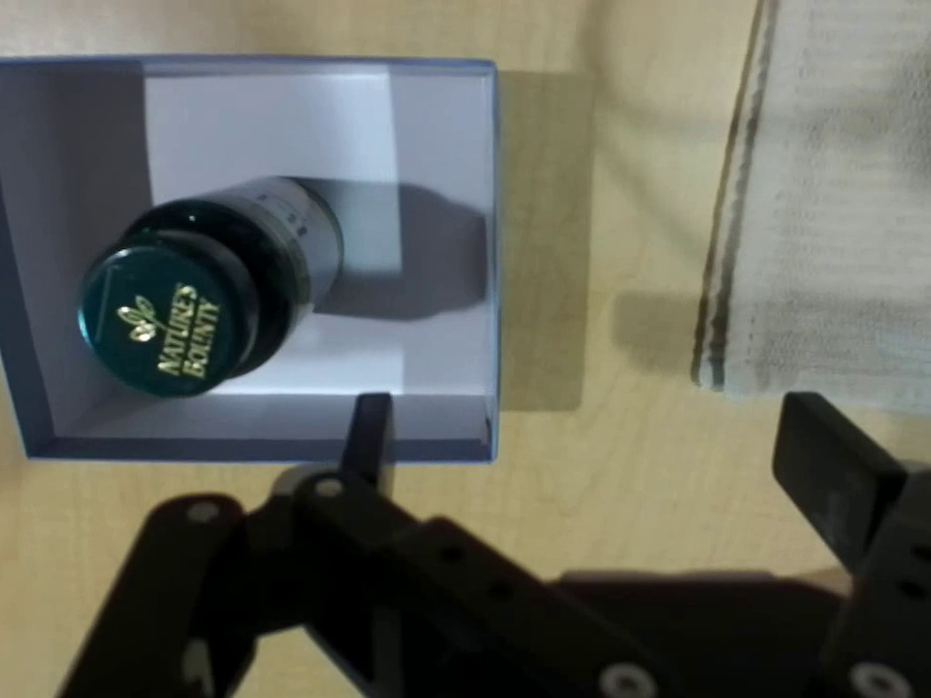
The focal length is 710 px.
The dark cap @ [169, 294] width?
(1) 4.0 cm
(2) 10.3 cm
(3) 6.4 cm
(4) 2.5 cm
1

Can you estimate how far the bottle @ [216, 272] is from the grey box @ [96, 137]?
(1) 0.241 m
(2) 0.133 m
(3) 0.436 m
2

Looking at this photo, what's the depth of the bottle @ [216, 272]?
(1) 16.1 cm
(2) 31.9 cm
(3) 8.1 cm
1

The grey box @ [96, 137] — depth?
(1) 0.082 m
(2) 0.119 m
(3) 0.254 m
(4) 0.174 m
3

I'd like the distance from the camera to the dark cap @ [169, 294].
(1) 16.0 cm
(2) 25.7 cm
1

